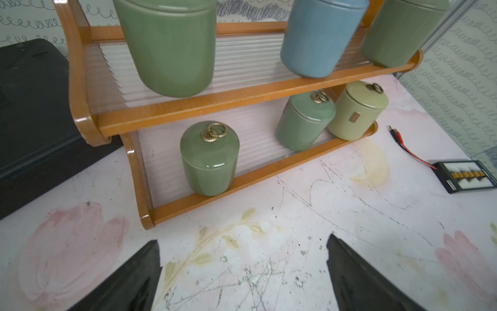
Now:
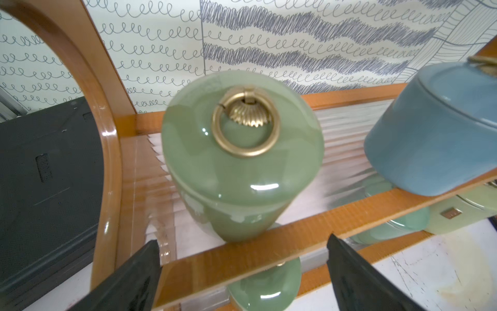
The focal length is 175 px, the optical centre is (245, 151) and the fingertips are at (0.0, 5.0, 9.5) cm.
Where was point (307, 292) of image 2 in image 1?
[253, 182]
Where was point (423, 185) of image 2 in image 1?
[312, 65]
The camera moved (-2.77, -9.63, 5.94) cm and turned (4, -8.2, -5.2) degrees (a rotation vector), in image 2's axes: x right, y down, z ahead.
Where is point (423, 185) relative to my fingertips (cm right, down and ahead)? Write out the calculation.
Match in image 1: (312, 65)
Lens distortion: small, but non-square pixels can throw off triangulation
Depth ≈ 13.9 cm
Right of the camera ≈ 14.3 cm
Down from the camera ≈ 2.5 cm
Offset = (right, down, depth) − fingertips = (14.3, 2.5, 13.9) − (0.0, 5.0, 9.5) = (14.3, -2.5, 4.4) cm
Between the fingers? no
